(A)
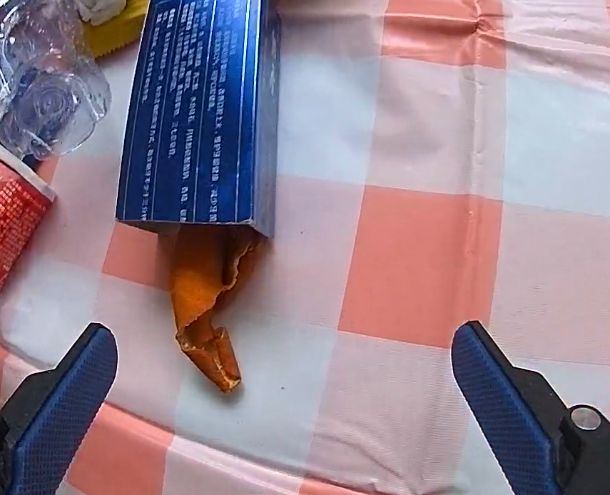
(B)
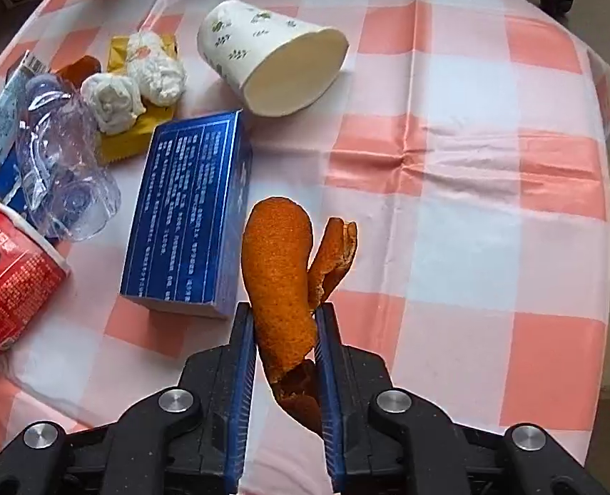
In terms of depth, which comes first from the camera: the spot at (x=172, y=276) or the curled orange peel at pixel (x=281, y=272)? The curled orange peel at pixel (x=281, y=272).
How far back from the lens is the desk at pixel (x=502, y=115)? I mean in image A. 0.161 metres.
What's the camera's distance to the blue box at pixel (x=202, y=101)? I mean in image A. 0.147 metres.
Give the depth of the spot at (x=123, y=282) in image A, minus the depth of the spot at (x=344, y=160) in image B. -0.067 metres.
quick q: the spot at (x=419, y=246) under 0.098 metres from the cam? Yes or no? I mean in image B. No.
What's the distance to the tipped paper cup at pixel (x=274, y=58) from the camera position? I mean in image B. 0.236 metres.
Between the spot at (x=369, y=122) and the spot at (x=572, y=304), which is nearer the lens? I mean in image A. The spot at (x=572, y=304).
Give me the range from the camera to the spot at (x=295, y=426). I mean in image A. 0.159 metres.
